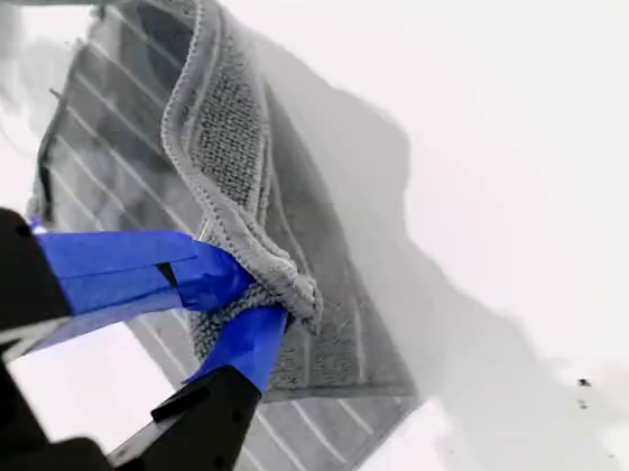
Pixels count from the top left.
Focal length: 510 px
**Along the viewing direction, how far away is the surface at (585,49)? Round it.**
19 cm.

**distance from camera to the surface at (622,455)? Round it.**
19 cm.

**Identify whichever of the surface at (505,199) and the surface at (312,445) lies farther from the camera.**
The surface at (312,445).

